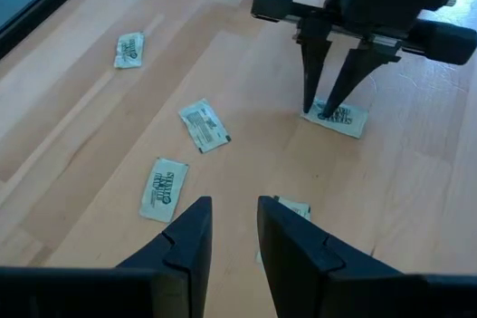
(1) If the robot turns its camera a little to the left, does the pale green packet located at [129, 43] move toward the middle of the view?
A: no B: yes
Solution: B: yes
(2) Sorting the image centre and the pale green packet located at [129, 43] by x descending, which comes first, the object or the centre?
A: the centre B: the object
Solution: A: the centre
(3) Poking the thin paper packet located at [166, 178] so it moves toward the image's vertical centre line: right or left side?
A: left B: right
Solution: A: left
